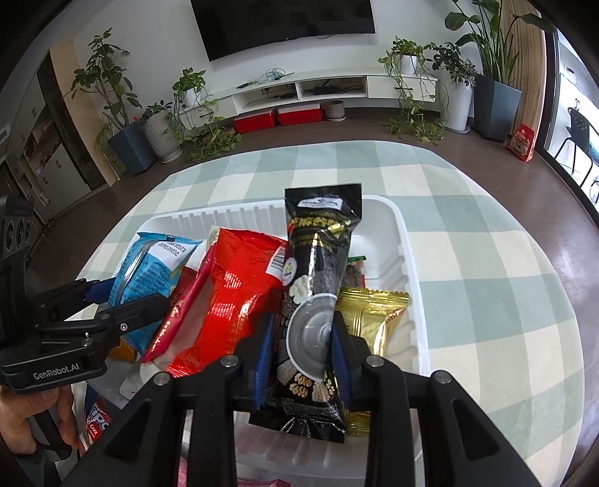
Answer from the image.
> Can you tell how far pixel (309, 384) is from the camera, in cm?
9.1 centimeters.
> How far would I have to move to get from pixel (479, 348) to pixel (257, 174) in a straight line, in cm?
Approximately 30.7 centimeters.
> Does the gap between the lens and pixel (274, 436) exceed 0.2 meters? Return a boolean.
False
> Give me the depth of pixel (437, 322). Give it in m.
I'd estimate 0.136 meters.
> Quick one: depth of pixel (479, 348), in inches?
I'd say 4.5 inches.
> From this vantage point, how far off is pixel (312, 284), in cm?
Looks like 10.7 centimeters.
